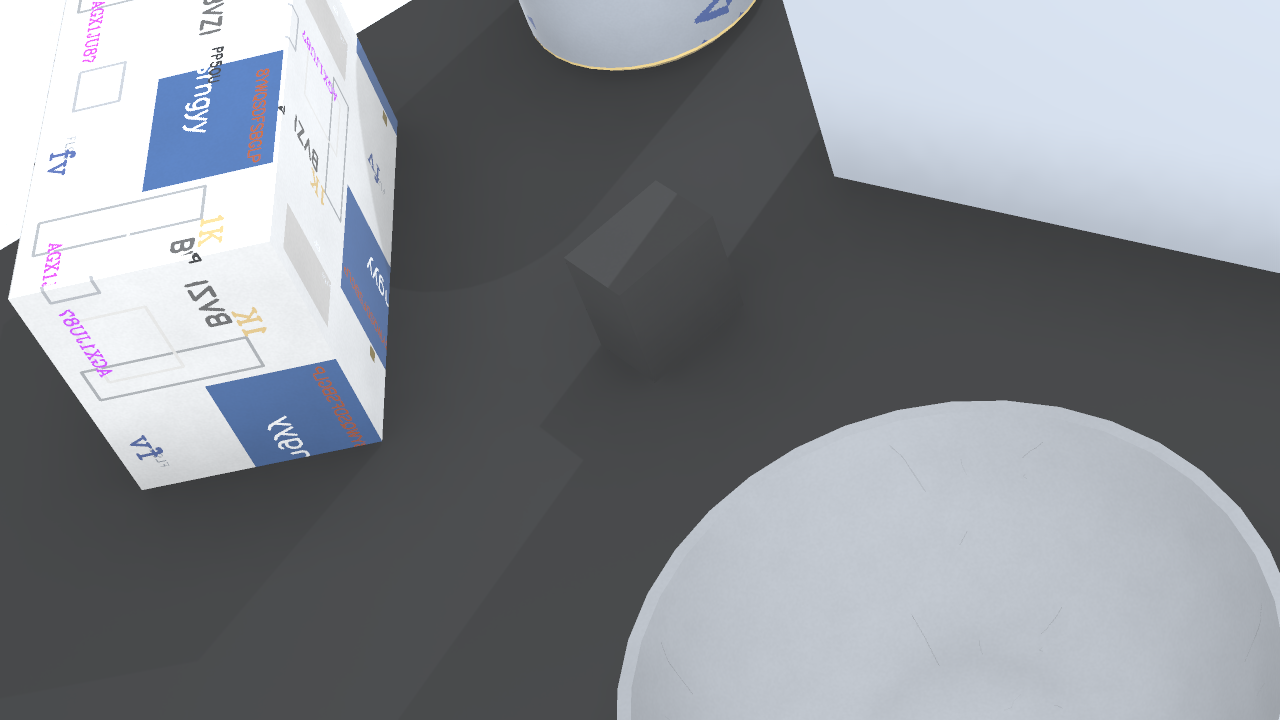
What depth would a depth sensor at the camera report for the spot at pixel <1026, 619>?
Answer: approximately 520 millimeters
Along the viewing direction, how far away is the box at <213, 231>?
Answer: approximately 561 millimeters
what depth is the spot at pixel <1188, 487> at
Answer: approximately 488 millimeters
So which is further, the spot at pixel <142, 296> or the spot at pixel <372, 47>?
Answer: the spot at pixel <372, 47>
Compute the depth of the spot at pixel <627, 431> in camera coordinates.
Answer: approximately 592 millimeters
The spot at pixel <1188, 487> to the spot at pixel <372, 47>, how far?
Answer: approximately 323 millimeters
